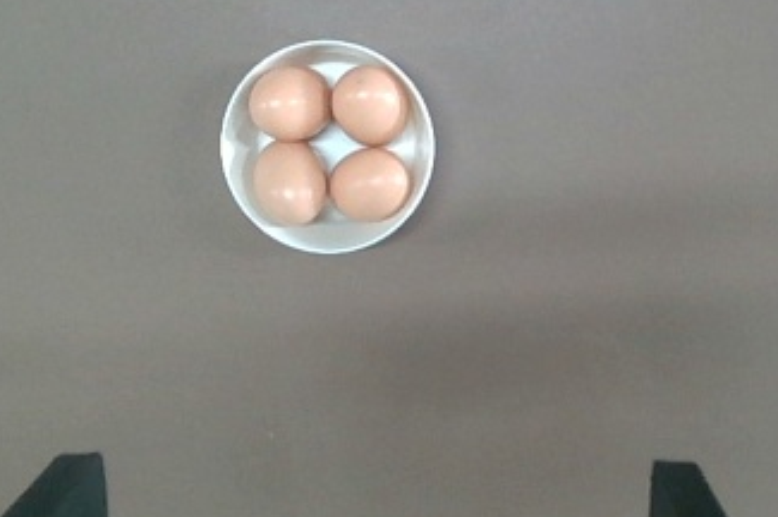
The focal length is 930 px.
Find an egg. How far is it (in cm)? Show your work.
Location: (372, 106)
Edges: (342, 75), (398, 131)
Apparent span = sqrt((398 - 342)**2 + (131 - 75)**2) = 79 px
Real span ~ 4.4 cm
Distance from the camera = focal length * real span / apparent span = 930 * 4.4 / 79 = 51.8 cm
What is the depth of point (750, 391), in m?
0.570
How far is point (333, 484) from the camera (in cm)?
58.3
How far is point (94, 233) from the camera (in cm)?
57.0
